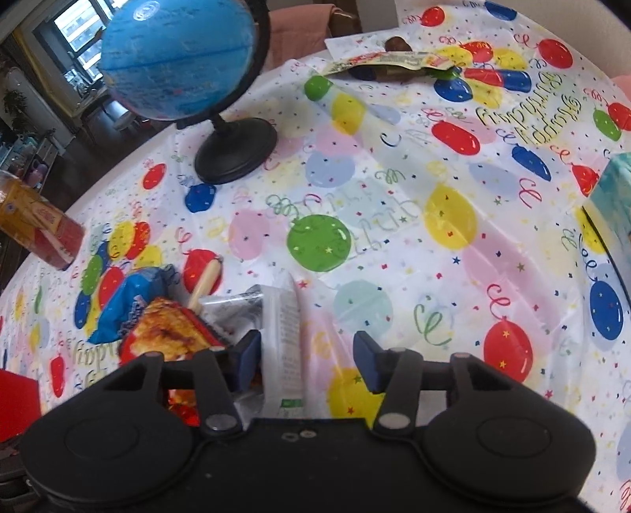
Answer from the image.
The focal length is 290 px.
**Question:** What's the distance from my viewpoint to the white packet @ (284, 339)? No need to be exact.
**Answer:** 14 centimeters

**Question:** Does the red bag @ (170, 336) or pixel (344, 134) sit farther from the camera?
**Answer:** Pixel (344, 134)

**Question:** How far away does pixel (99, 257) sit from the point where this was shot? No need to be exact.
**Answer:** 29 centimeters

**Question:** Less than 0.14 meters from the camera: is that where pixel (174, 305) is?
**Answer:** No

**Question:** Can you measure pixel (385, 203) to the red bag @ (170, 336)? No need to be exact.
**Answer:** 17 centimeters

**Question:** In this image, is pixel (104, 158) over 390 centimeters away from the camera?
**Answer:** No

